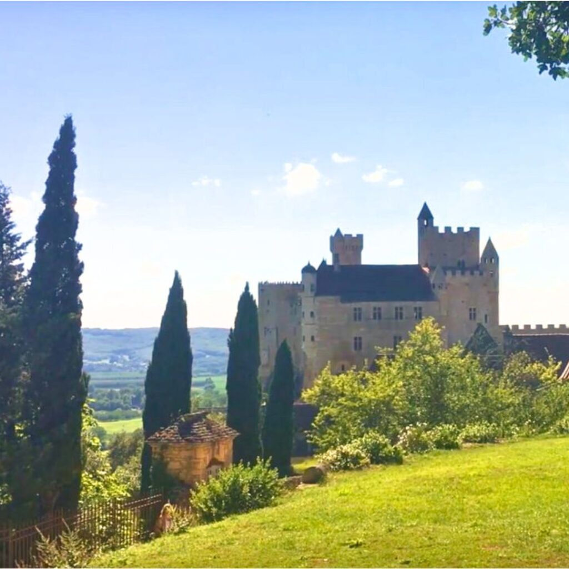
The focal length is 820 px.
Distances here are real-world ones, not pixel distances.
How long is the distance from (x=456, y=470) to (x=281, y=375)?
2344cm

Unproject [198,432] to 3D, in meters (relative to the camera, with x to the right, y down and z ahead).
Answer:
(-2.47, 4.21, 23.31)

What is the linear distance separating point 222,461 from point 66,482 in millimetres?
4426

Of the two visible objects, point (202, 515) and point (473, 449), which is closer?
point (202, 515)

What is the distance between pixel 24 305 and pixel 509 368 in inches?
1230

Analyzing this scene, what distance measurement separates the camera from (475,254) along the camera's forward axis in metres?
79.1

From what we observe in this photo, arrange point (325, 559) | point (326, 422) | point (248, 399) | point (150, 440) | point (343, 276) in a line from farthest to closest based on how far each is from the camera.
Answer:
point (343, 276) > point (326, 422) > point (248, 399) > point (150, 440) > point (325, 559)

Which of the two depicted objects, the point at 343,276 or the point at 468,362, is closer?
the point at 468,362

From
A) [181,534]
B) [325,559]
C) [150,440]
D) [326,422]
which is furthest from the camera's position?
[326,422]

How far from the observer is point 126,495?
26328mm

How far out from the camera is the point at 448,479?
17.8m

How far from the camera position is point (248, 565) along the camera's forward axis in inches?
457

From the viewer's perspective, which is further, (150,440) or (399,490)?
(150,440)

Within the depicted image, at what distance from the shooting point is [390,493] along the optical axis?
16.7 m

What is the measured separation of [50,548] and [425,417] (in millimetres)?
22908

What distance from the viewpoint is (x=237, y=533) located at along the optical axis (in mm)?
14109

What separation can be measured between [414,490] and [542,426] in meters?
15.3

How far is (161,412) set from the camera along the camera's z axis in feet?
112

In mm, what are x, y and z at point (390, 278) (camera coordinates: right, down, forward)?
(9699, -586, 74875)

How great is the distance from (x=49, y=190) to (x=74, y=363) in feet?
18.2

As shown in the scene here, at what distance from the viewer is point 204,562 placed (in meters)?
12.0

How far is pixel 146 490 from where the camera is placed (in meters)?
25.5

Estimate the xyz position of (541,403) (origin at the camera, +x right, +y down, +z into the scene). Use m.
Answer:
(10.08, 4.65, 32.06)
